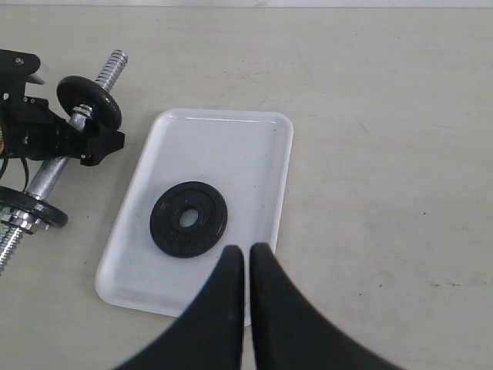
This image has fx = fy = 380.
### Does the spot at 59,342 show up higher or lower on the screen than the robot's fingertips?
lower

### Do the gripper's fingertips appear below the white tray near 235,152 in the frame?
yes

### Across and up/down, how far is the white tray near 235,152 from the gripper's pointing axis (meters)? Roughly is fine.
0.01 to the left, 0.08 down

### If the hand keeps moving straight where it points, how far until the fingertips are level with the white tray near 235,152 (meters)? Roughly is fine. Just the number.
0.36

